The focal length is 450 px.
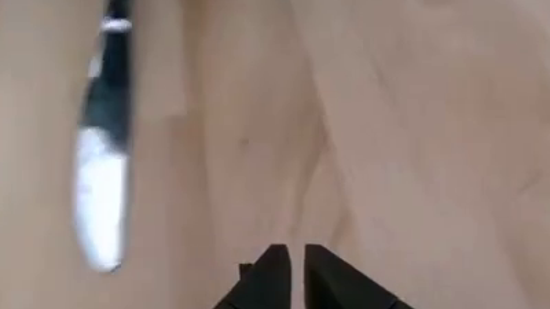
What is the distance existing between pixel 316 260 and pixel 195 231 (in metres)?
0.062

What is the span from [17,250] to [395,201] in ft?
0.412

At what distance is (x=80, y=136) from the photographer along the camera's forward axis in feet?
0.533

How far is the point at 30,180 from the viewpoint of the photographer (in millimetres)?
153

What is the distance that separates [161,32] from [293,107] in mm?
67

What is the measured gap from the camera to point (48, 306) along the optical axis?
131 mm

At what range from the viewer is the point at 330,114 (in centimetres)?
16.6

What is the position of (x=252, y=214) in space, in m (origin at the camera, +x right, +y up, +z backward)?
(-0.008, -0.020, -0.146)

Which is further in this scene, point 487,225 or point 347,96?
point 347,96

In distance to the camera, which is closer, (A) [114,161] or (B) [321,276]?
(B) [321,276]

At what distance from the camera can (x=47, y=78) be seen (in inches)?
6.95

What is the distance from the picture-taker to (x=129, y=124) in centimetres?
16.5

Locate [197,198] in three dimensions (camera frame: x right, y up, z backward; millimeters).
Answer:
(-26, -15, -149)

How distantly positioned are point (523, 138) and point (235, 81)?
0.346ft

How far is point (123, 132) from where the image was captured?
0.163 meters

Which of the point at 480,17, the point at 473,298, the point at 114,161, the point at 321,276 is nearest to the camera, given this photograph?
the point at 321,276

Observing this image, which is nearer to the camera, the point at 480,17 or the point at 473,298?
the point at 473,298

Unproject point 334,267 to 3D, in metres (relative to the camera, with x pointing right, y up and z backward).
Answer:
(0.012, -0.023, -0.088)

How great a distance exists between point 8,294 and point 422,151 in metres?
0.144

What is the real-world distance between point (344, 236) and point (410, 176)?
3.2 centimetres

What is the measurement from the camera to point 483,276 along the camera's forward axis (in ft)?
0.442

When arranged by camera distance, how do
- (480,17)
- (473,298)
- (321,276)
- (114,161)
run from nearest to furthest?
(321,276) → (473,298) → (114,161) → (480,17)

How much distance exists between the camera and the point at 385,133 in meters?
0.161
